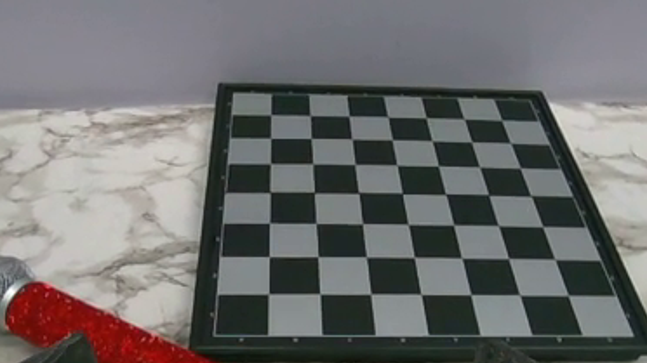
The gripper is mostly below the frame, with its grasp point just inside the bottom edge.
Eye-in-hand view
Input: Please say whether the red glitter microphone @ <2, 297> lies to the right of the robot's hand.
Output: No
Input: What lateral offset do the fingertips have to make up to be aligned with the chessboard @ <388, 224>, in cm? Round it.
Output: 7 cm to the right
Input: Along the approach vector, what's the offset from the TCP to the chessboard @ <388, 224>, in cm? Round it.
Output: 28 cm
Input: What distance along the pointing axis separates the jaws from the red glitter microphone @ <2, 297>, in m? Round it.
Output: 0.19 m
